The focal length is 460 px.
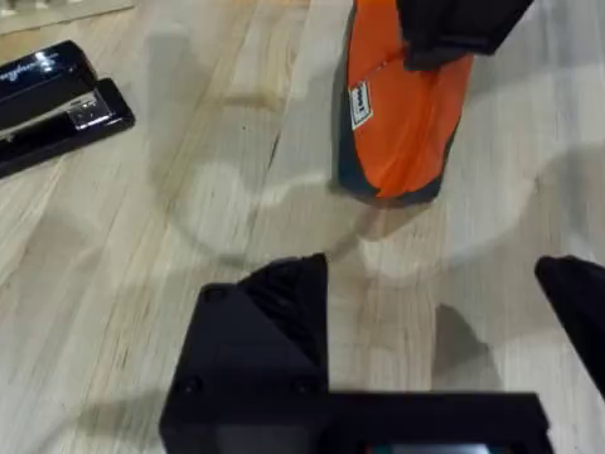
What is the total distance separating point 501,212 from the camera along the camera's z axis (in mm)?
344

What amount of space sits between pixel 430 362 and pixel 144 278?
0.632 feet

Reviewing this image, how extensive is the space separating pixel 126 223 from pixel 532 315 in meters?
0.286

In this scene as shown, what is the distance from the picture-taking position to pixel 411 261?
321mm

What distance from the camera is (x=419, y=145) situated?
0.914 feet

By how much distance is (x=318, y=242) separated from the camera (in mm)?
321

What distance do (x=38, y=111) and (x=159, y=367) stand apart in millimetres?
178

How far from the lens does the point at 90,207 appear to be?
0.318 meters

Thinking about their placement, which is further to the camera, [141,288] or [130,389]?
[141,288]

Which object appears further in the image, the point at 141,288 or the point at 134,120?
the point at 134,120

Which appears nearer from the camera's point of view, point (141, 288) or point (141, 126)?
point (141, 288)

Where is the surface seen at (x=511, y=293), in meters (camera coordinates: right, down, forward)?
(0.148, 0.047, 0.317)

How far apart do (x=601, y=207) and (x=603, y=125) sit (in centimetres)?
8.6

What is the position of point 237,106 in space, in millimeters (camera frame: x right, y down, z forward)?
(-50, -94, 363)

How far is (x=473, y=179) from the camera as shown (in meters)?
0.354

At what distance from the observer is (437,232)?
1.089 ft

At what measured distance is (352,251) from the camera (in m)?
0.320
